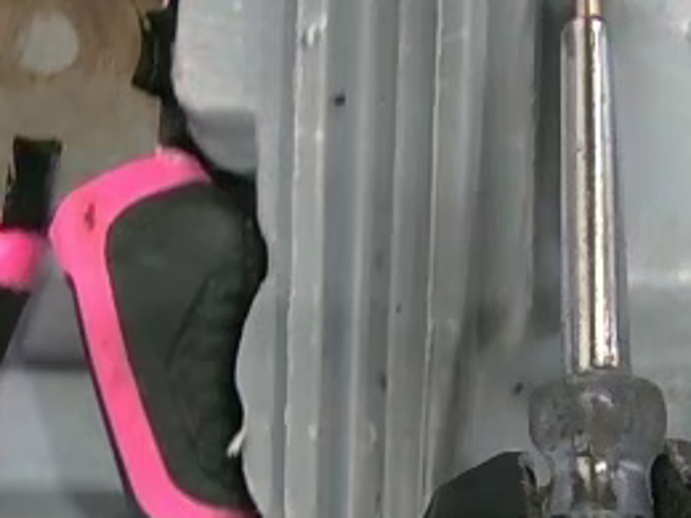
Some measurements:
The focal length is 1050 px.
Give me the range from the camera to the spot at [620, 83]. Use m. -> 0.110 m
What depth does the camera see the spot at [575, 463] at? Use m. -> 0.099 m
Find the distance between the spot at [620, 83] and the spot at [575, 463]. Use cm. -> 4.0 cm
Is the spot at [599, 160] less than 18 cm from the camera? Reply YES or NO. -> YES
